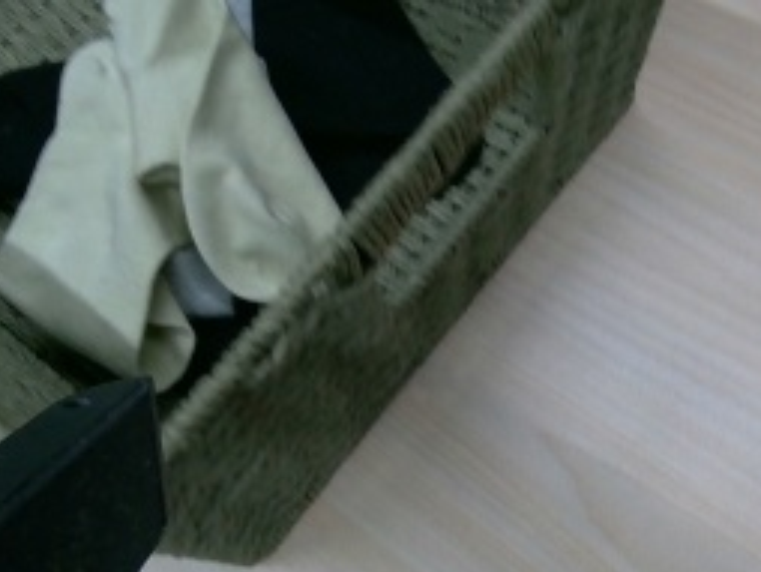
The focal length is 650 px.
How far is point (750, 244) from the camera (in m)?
0.26
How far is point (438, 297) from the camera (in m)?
0.22
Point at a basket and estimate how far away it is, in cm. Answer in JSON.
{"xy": [331, 381], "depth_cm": 19.0}
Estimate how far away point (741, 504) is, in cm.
23.2
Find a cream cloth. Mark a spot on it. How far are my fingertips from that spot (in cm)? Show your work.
Where the fingertips would meet: pixel (472, 396), depth ≈ 11.2 cm
Cream cloth: pixel (172, 169), depth ≈ 24.0 cm
Forward = object depth - fingertip depth = 24.0 - 11.2 = 12.8 cm
Right of the fingertips ≈ -10.1 cm
Down from the fingertips ≈ -7.7 cm
Distance = √(forward² + right² + down²) = √(12.8² + (-10.1)² + (-7.7)²) = 18.0 cm
